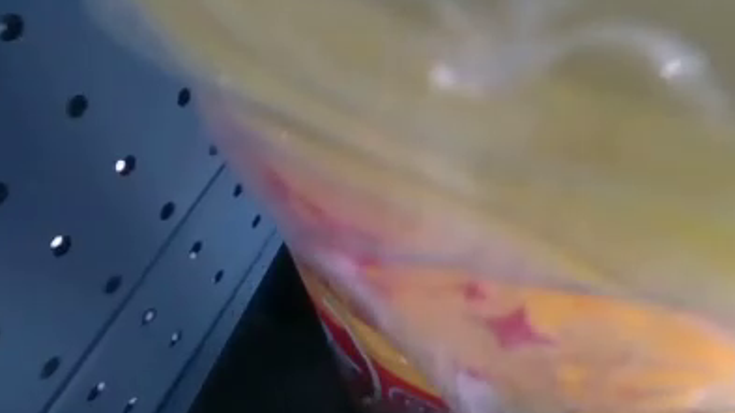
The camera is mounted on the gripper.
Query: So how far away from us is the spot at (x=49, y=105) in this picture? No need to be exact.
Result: 13 centimetres.
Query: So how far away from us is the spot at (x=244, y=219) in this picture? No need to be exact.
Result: 21 centimetres.
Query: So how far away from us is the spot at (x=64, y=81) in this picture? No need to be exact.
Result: 13 centimetres.
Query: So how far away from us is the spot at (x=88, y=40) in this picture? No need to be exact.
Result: 13 centimetres.
